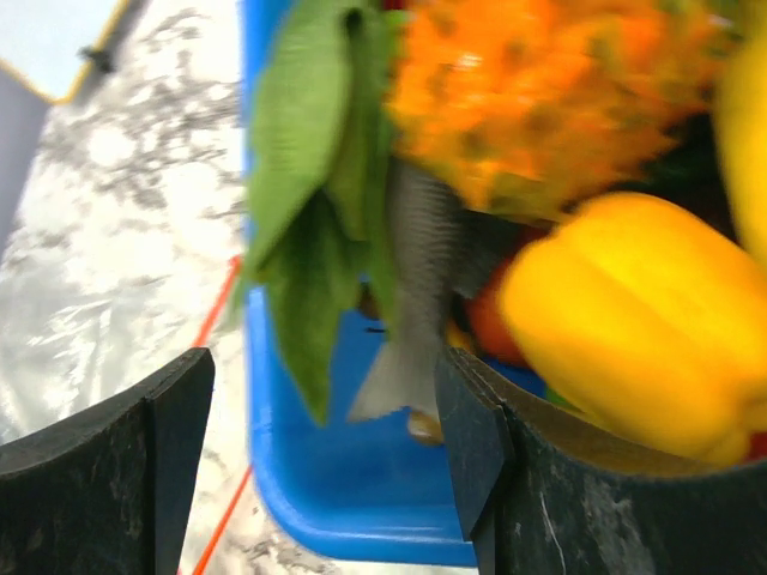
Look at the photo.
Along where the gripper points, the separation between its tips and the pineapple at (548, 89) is 0.049 meters.
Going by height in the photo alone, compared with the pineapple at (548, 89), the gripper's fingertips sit lower.
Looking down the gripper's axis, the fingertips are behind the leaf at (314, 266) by 0.066 meters.
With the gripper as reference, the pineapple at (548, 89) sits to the right.
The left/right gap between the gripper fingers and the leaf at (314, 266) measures 0.007 meters left.
